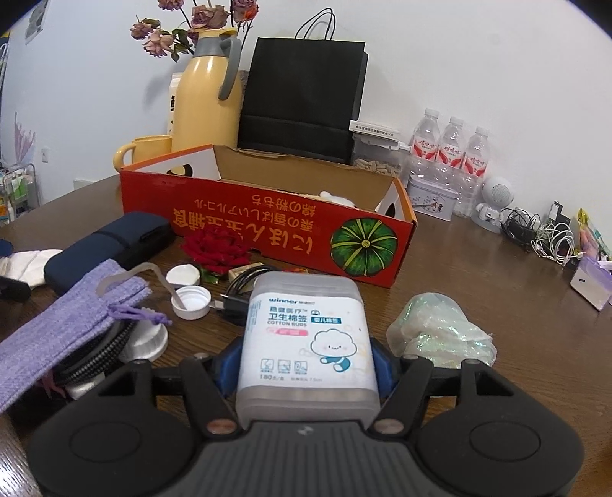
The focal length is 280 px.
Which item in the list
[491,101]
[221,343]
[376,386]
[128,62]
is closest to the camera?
[376,386]

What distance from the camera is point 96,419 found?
0.047 m

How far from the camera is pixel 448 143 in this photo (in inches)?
21.16

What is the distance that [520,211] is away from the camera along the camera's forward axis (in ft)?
1.720

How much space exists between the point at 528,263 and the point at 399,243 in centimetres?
39.9

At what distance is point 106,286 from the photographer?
13.7 cm

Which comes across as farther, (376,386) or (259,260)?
(259,260)

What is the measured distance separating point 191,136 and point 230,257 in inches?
14.59

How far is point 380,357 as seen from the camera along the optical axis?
0.112 metres

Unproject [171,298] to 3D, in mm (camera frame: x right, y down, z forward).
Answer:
(-97, 17, 190)

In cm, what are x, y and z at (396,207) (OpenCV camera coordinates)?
(10.9, -8.3, 32.5)

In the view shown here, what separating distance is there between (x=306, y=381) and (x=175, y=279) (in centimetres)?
15.5

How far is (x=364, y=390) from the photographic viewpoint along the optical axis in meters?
0.099

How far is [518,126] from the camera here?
472 millimetres

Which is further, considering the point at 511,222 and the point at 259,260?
the point at 511,222

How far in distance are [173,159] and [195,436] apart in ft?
1.319

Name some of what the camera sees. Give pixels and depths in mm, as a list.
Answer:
- tabletop (477,268): 356 mm
- cotton-bud box (306,336): 116 mm

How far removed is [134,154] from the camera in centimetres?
47.2
